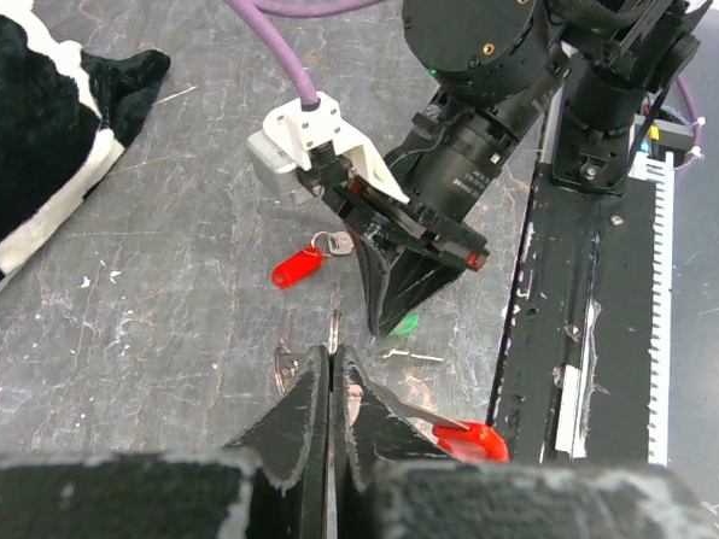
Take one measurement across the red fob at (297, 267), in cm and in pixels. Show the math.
Actual span ≈ 4.9 cm
Endpoints: (274, 283), (321, 252)
Apparent span = √((321 - 274)² + (283 - 252)²) = 56 px
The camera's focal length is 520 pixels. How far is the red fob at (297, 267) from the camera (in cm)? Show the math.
Distance = focal length · actual span / apparent span = 520 · 4.9 / 56 = 45.5 cm
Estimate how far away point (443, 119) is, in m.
0.283
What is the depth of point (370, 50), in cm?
60.0
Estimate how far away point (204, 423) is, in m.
0.389
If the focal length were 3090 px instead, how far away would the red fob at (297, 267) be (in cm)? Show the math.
Distance = focal length · actual span / apparent span = 3090 · 4.9 / 56 = 270.4 cm
